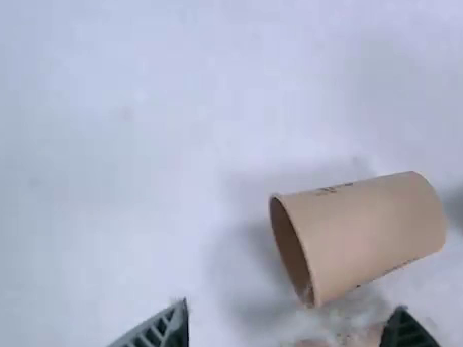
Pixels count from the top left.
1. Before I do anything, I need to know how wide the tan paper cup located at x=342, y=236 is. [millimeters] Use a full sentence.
The width across the tan paper cup located at x=342, y=236 works out to 57 mm.
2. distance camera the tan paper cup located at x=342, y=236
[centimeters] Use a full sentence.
The distance between the lens and the tan paper cup located at x=342, y=236 is 24.9 cm.
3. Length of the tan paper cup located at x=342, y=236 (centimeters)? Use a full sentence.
The actual length of the tan paper cup located at x=342, y=236 is close to 10.1 cm.
